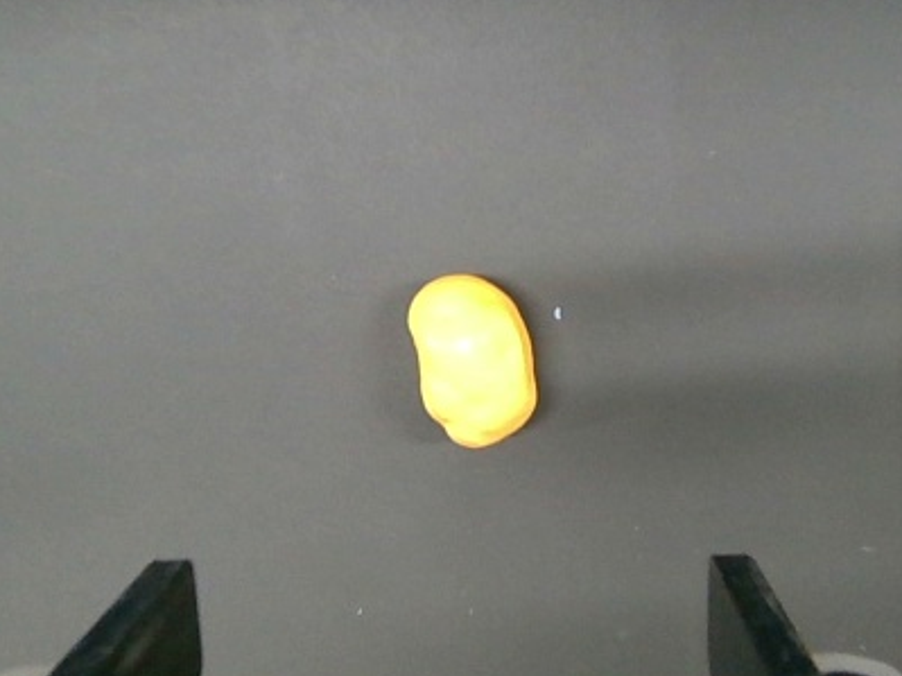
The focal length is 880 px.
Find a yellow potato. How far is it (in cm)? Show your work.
Pixel: (466, 324)
Edge pixels: (457, 273), (490, 444)
Apparent span = √((490 - 457)² + (444 - 273)²) = 174 px
Real span ≈ 9.2 cm
Distance = focal length · real span / apparent span = 880 · 9.2 / 174 = 46.5 cm
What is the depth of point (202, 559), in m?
0.52
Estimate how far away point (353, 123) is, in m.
0.48
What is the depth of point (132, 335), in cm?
49.9
